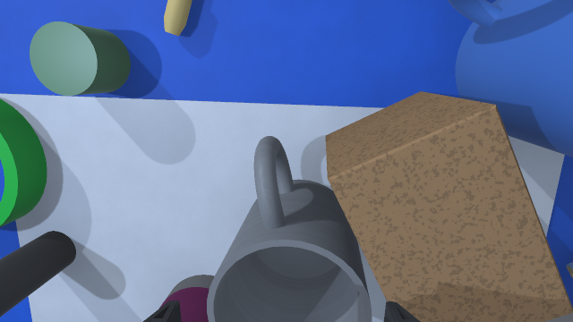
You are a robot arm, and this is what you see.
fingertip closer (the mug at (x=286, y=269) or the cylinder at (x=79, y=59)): mug
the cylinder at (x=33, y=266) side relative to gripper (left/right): left
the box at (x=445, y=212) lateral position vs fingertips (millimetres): right 57
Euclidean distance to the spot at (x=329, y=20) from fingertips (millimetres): 160
